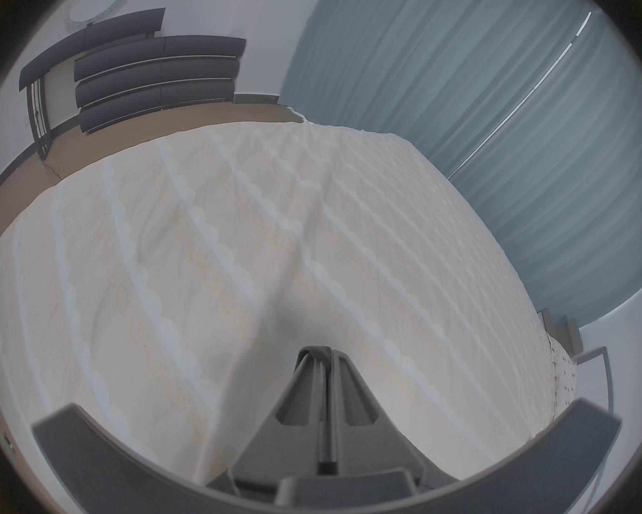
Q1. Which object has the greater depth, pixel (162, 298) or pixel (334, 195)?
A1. Between pixel (162, 298) and pixel (334, 195), the more distant from the lens is pixel (334, 195).

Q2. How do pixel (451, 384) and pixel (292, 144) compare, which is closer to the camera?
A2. For pixel (451, 384) versus pixel (292, 144), closer to the camera is pixel (451, 384).

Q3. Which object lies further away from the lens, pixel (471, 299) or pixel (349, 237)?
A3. Out of pixel (471, 299) and pixel (349, 237), the one further from the camera is pixel (471, 299).

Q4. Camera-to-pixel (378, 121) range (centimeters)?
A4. Pixel (378, 121) lies at roughly 107.7 cm from the camera.

